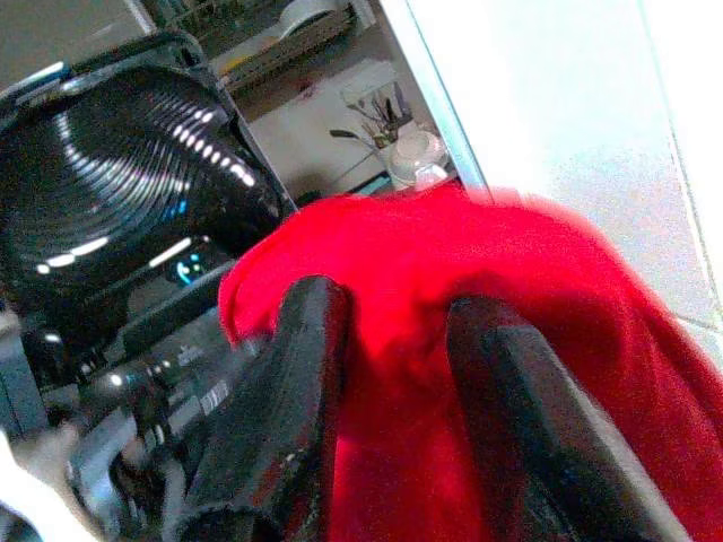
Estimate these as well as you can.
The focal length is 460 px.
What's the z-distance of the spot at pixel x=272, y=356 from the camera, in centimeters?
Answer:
7.0
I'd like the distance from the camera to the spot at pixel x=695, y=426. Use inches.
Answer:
3.9
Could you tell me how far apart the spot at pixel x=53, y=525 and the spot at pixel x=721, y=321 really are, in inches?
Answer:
11.5
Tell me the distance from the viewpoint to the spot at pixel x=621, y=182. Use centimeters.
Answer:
21.4
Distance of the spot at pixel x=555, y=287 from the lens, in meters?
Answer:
0.095
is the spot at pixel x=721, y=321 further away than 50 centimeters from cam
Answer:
Nope
